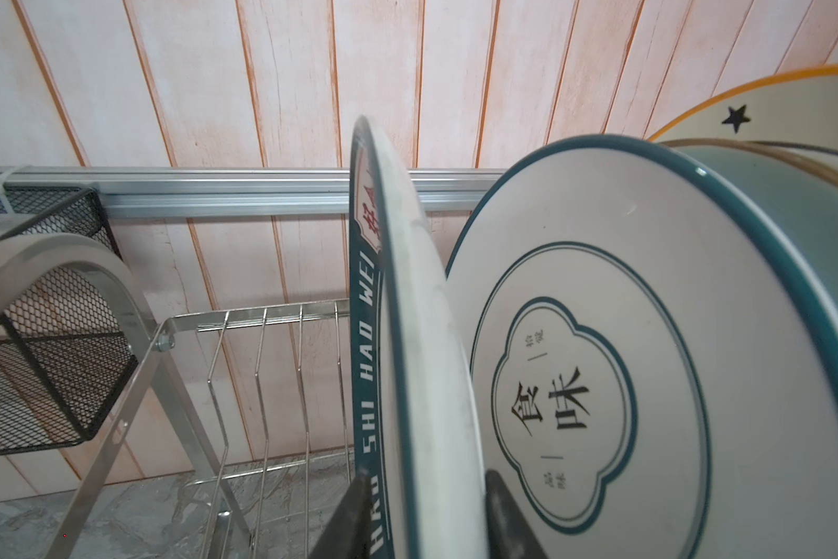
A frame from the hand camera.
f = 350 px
Check whether the black-starred plate at pixel (817, 119) lies right of the TCP.
Answer: Yes
Where is the green-lettered plate at pixel (414, 363) relative to my fingertips, in my own frame (millimetres)? No need to be exact. Spell it out.
Answer: Left four millimetres, up forty-five millimetres, back six millimetres
Give the depth of the black-starred plate at pixel (817, 119) relative to the camera. (Unit: millimetres) No need to be exact. Spell it out.
Answer: One hundred thirty-five millimetres
The black-starred plate at pixel (817, 119) - up or down from the gripper's centerline in the wrist image?
Answer: Up
